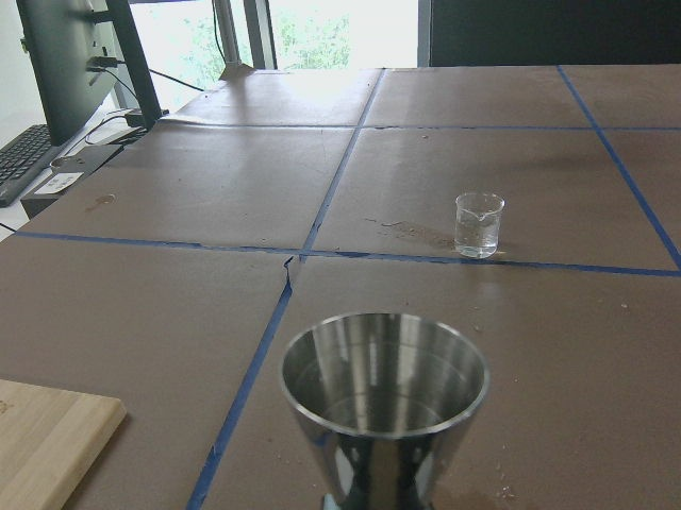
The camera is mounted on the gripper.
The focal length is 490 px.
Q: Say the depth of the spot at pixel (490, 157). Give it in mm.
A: 756 millimetres or so.
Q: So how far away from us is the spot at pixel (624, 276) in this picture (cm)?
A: Around 50.0 centimetres.
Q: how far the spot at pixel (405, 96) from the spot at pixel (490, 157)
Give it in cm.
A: Roughly 34.1 centimetres.
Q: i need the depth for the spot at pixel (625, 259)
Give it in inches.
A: The spot at pixel (625, 259) sits about 20.6 inches away.
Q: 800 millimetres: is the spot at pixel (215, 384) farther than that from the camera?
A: no
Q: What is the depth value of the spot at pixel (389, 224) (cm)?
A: Its depth is about 61.4 centimetres.
